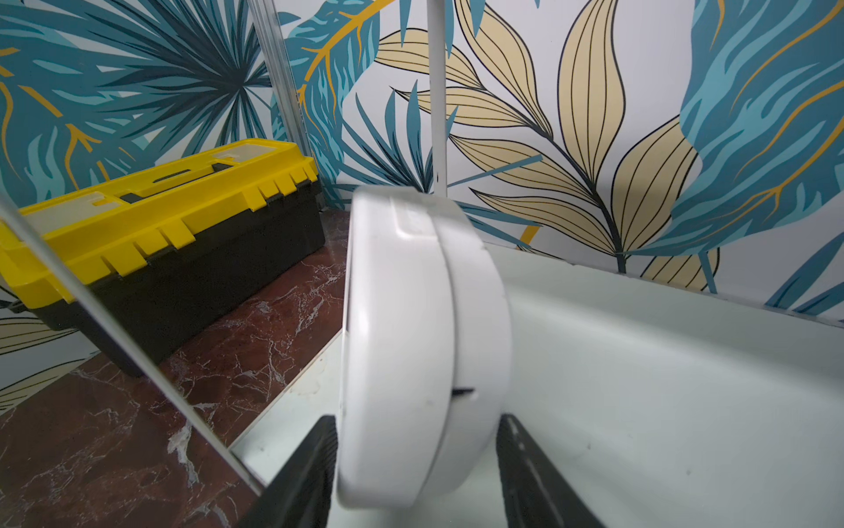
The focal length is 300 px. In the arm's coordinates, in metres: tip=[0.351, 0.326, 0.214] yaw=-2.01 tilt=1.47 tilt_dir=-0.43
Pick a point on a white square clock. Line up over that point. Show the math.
White square clock: pixel (424, 329)
Where the gripper would land: (416, 429)
Error right in the image ≈ 0.004 m
Error up in the image ≈ -0.002 m
Image right, in the arm's axes = (cos(yaw), sin(yaw)) = (cos(-2.01), sin(-2.01)) = (-0.425, -0.905)
Image up, in the arm's axes = (-sin(yaw), cos(yaw)) = (0.905, -0.425)
Move = error right · image right + error up · image up = 0.004 · (-0.425, -0.905) + (-0.002) · (0.905, -0.425) = (-0.004, -0.003) m
Goal = tip + move = (0.351, 0.326) + (-0.004, -0.003) = (0.347, 0.323) m
Distance to move = √((-0.004)² + (-0.003)²) = 0.005 m
Lined up already (within 0.02 m)? 0.005 < 0.02, so yes
